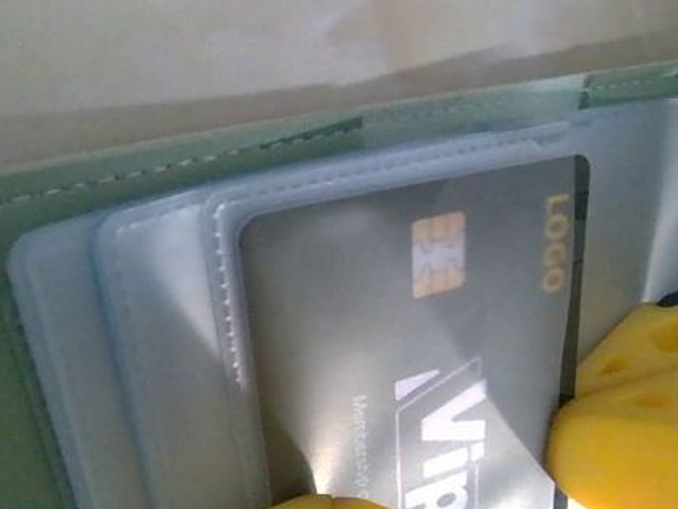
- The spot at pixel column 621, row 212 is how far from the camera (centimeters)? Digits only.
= 12
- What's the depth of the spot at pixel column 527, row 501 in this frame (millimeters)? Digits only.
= 112
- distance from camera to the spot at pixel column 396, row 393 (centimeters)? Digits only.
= 9
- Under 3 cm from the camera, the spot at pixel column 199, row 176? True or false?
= False
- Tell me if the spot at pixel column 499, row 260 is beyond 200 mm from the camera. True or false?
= False
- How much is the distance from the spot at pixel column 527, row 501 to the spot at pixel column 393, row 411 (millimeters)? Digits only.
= 39
